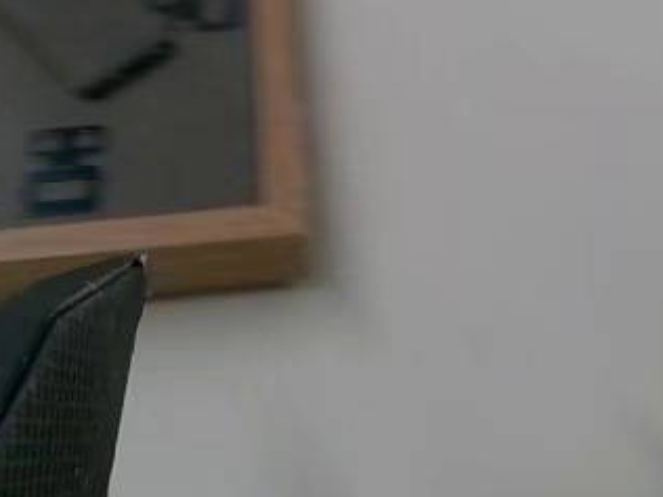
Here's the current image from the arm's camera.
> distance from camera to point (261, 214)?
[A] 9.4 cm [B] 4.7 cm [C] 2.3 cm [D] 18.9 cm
[D]
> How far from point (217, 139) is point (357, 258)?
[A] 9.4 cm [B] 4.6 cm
[B]
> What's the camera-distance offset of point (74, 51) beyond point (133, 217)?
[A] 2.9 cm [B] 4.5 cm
[A]
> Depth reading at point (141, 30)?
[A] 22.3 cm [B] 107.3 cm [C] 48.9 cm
[A]
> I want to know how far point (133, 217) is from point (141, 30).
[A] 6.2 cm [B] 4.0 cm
[A]
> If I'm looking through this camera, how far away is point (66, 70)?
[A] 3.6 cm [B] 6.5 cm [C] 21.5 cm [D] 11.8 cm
[C]
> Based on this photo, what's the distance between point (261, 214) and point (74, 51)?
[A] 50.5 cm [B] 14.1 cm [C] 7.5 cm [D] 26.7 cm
[C]
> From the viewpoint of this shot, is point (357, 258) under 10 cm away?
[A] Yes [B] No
[B]
